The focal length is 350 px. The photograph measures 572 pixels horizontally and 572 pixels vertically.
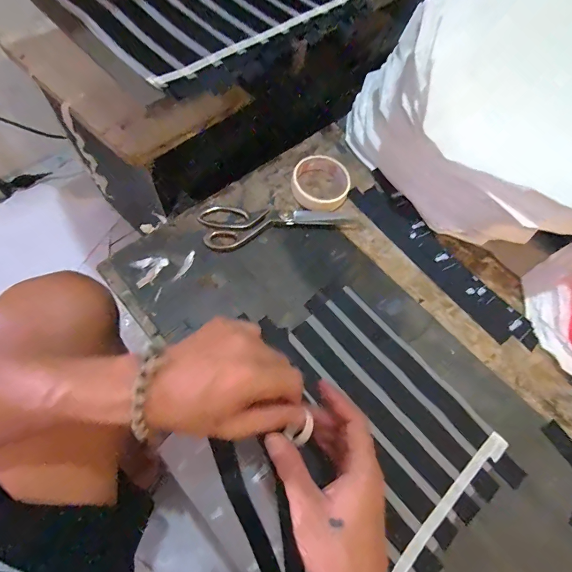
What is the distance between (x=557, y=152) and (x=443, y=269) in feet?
0.723

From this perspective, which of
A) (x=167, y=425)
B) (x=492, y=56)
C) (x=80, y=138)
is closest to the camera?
(x=167, y=425)

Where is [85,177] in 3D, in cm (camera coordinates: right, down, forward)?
(-54.9, -29.6, 95.1)

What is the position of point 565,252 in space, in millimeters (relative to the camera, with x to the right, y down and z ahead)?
(407, -50, 506)

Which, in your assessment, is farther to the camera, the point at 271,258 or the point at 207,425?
the point at 271,258

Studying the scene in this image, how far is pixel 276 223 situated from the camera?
1.659 feet

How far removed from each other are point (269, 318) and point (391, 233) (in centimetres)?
23.9

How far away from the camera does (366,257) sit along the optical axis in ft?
1.653

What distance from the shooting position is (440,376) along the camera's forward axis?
44.6 centimetres

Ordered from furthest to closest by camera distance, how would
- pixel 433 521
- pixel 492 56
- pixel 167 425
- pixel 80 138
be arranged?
pixel 80 138
pixel 492 56
pixel 433 521
pixel 167 425

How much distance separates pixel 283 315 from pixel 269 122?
0.350m

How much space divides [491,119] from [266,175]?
322 millimetres

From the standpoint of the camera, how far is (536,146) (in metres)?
0.483

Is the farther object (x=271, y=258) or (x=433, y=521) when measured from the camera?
(x=271, y=258)

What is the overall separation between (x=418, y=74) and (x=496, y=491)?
0.502 metres

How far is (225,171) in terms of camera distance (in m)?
0.627

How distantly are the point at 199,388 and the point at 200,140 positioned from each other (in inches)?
17.47

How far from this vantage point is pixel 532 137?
18.99 inches

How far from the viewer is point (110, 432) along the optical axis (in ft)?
1.425

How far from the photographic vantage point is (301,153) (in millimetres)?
569

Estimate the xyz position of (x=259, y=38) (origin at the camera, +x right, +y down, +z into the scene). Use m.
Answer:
(-0.031, -0.294, 0.412)

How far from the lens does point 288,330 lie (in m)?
0.448

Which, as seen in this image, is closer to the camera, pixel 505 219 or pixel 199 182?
pixel 505 219
